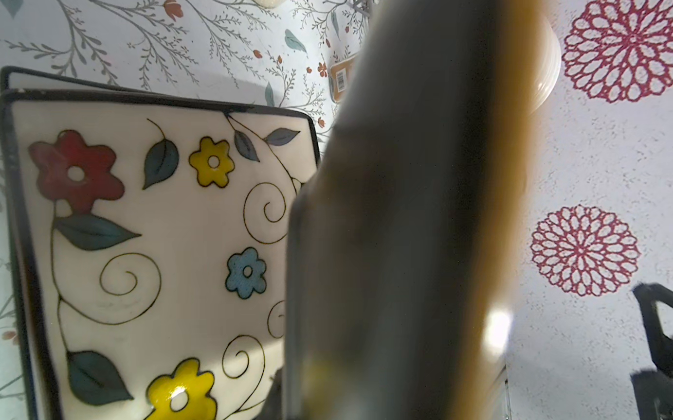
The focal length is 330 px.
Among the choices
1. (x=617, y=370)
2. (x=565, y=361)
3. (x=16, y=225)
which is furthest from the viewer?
(x=565, y=361)

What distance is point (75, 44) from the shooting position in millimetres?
199

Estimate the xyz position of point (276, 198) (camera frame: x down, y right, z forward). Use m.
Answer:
(-0.009, -0.050, 0.262)

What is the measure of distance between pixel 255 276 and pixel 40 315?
0.402 feet

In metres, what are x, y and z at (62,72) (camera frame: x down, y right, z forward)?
(-0.080, -0.170, 0.192)

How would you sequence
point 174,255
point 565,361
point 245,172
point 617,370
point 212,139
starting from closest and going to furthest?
point 174,255 → point 212,139 → point 245,172 → point 617,370 → point 565,361

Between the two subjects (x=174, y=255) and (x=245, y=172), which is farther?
(x=245, y=172)

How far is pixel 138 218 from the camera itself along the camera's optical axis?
0.184 m

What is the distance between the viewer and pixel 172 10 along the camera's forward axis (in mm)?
250

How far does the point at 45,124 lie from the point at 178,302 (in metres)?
0.113

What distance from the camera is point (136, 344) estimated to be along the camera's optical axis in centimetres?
17.8

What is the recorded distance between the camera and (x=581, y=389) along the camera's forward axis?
0.706 metres

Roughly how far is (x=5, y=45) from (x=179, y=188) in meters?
0.119

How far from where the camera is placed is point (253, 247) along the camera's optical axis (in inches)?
9.49

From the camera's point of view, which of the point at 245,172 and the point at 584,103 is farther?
the point at 584,103

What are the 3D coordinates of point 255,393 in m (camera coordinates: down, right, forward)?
(0.120, -0.057, 0.227)

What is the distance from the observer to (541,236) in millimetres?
732

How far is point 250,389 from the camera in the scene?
0.226 metres

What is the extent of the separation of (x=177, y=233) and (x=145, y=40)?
0.141 metres

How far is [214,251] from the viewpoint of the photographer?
0.218 meters

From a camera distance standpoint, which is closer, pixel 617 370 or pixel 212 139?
pixel 212 139

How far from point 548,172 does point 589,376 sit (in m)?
0.396

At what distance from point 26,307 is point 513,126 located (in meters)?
0.203
